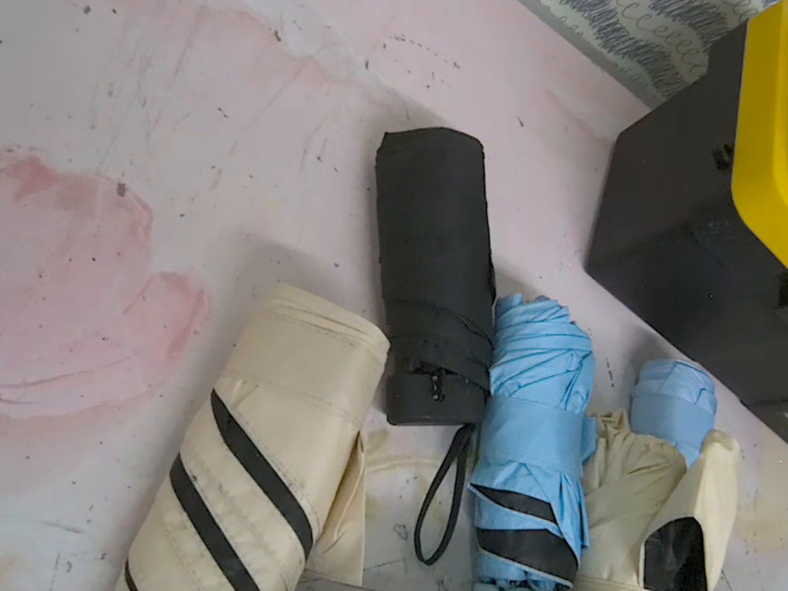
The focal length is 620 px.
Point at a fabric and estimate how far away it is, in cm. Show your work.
Location: (256, 507)
Edge pixels: (170, 473), (361, 565)
Apparent span = sqrt((361 - 170)^2 + (565 - 473)^2) = 212 px
Actual span ≈ 8.6 cm
Distance from the camera = focal length * actual span / apparent span = 620 * 8.6 / 212 = 25.2 cm
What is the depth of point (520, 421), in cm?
33.2
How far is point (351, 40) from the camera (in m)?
0.388
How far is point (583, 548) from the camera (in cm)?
33.8
